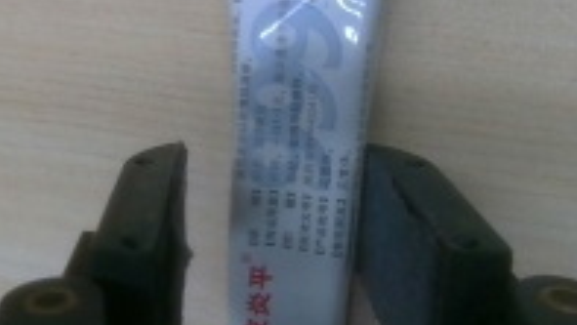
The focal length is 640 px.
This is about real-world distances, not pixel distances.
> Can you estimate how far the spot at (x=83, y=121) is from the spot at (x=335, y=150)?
5.8 cm
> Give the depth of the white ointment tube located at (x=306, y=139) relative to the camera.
10.6 cm
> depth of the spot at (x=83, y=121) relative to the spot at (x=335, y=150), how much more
2.9 cm
